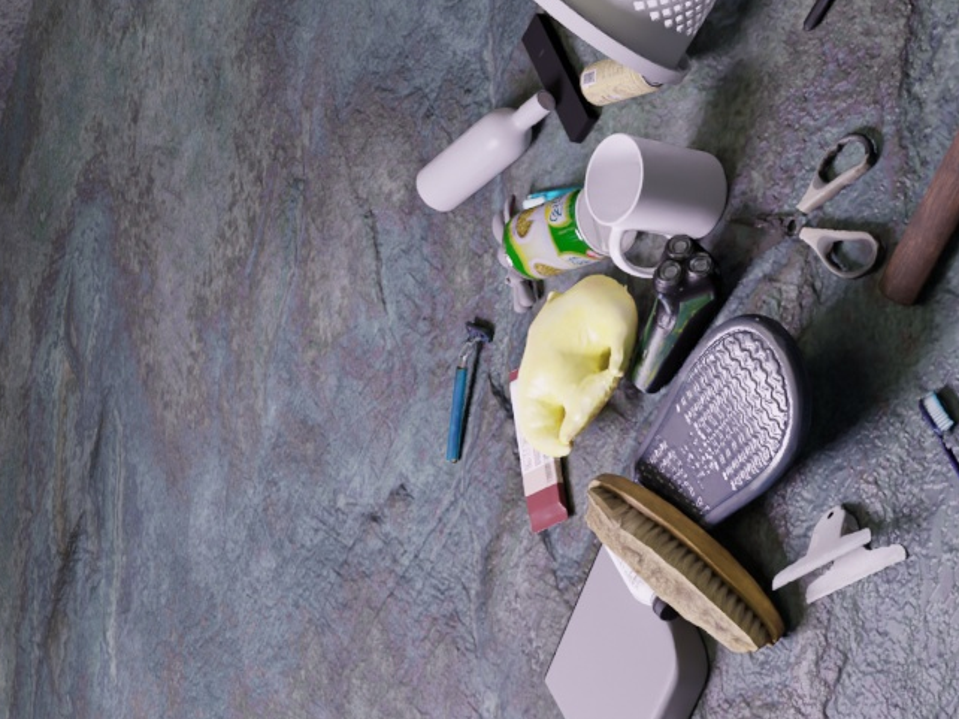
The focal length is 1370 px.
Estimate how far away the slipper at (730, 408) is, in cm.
103.8
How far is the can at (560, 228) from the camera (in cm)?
122.3
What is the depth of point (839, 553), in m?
0.96
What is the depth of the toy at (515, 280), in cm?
132.1
